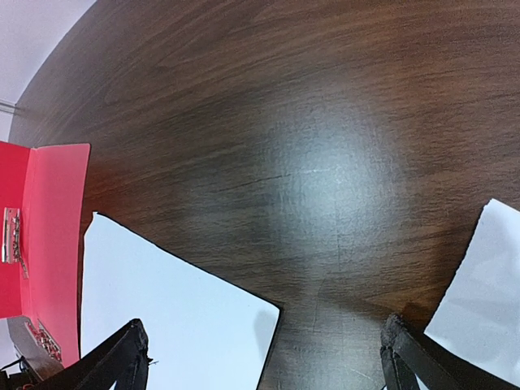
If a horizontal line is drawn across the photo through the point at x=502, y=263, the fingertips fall below it.
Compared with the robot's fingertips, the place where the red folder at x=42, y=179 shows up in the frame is higher.
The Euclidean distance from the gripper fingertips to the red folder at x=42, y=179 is 16.5 inches.
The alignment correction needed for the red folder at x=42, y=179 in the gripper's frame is 13.1 inches to the left and 1.2 inches down.
